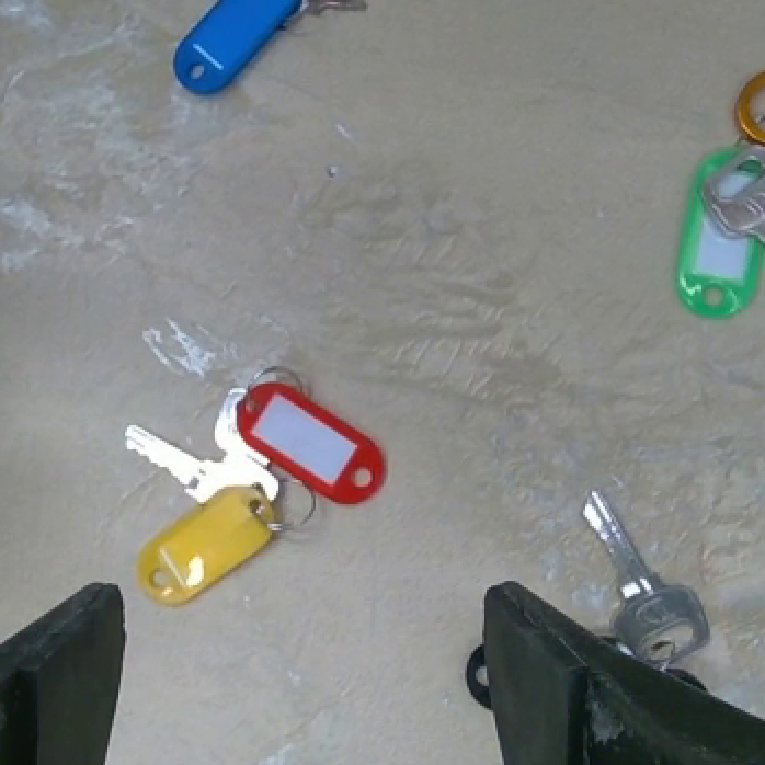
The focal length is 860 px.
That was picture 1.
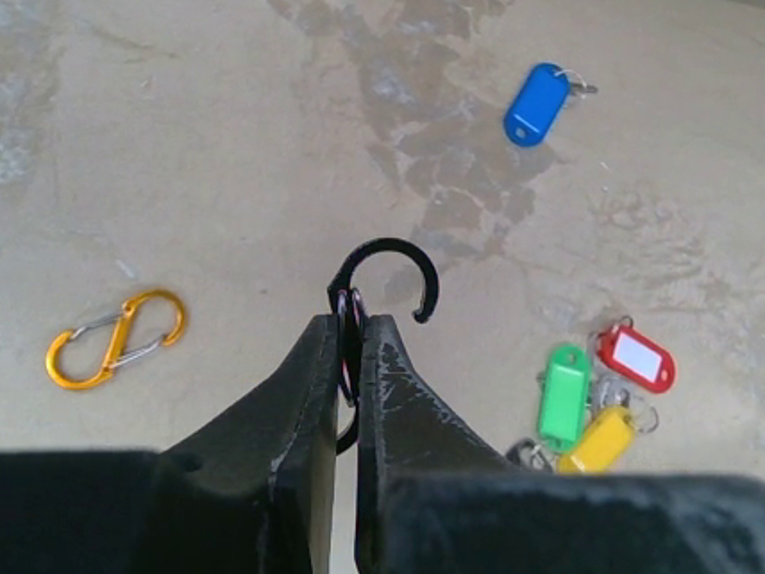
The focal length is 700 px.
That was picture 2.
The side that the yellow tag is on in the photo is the right.
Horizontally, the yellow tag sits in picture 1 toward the left.
